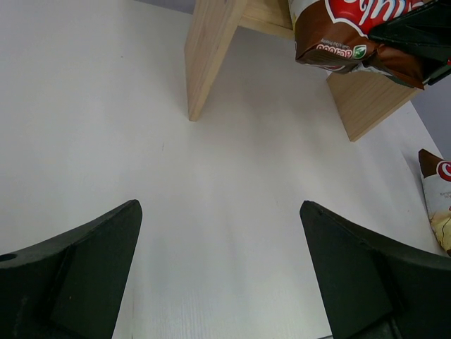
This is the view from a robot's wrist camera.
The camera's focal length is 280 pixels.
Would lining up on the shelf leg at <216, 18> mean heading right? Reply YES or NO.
NO.
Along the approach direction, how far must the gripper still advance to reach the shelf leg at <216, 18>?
0.334 m.
